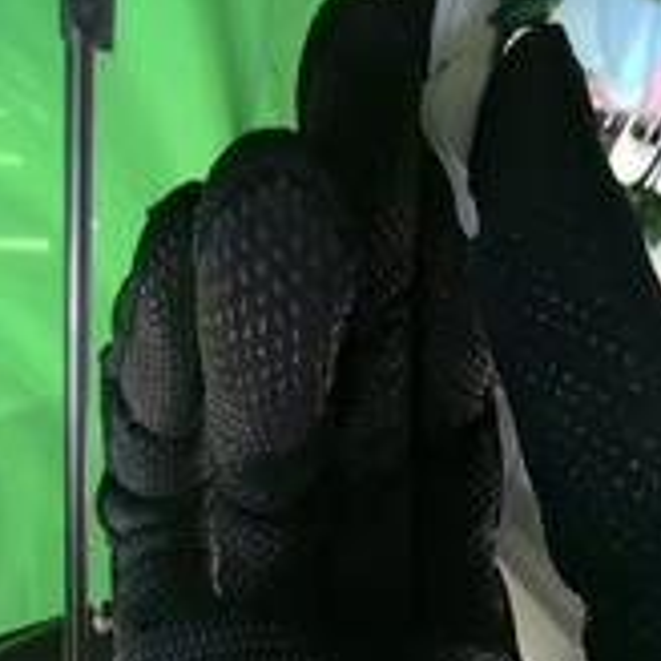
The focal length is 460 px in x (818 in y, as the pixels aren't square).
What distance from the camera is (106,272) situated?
3.658 feet

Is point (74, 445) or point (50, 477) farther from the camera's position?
point (50, 477)

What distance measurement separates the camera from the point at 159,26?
41.80 inches

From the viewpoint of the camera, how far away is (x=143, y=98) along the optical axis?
1.075 m

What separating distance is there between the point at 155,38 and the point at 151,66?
0.123ft

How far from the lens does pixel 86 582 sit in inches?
15.67

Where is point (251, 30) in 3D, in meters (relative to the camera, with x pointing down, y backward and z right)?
(-0.443, -1.203, -0.208)

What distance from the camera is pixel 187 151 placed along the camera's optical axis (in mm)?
1169

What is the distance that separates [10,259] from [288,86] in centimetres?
74.4

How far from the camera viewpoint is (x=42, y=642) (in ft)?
8.031

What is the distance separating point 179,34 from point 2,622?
1006 mm

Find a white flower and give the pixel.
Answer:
(457, 82)

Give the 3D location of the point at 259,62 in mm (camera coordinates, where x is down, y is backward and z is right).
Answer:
(-407, -1238, -192)

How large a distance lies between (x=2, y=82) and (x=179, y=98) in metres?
0.371

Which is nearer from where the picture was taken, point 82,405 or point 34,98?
point 82,405

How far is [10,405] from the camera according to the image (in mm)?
1069

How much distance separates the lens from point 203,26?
1.125 metres
